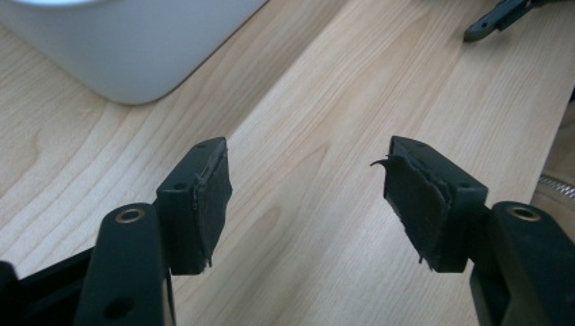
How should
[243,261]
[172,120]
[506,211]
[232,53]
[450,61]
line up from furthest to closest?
[450,61] → [232,53] → [172,120] → [243,261] → [506,211]

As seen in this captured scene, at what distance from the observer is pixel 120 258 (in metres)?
0.058

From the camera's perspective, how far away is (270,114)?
18.3cm

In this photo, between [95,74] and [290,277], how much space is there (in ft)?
0.458

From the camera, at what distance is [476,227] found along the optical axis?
7.4cm

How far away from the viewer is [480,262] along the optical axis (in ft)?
0.235

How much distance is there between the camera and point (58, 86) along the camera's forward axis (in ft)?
0.565

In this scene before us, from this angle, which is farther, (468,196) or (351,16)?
(351,16)

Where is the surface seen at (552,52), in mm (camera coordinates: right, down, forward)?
(208, -87, 230)

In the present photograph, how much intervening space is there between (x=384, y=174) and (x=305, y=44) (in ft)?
0.340

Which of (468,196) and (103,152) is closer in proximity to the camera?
(468,196)

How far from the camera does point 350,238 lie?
0.538 feet

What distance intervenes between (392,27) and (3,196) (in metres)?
0.262

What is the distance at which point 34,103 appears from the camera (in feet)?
0.548

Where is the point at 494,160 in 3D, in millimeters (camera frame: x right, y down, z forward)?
(135, -1, 191)

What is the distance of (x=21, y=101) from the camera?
0.547 feet

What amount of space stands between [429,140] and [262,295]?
0.139 meters

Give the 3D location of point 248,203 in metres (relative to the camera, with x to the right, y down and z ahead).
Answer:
(-0.022, 0.022, 0.164)

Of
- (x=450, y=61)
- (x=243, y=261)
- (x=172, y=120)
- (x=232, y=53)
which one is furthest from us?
(x=450, y=61)

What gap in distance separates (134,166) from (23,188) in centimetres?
5.5

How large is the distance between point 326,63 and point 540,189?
175mm

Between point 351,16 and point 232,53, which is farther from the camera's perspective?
point 351,16

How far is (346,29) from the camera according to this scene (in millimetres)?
213
